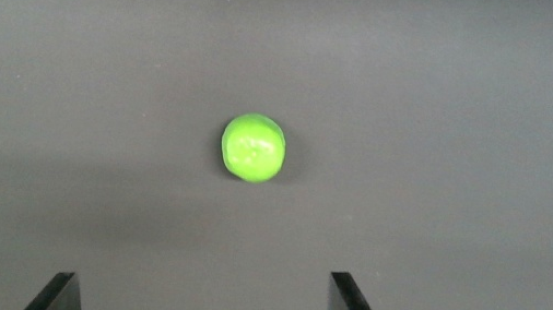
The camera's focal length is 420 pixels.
the apple width across (millimeters): 73
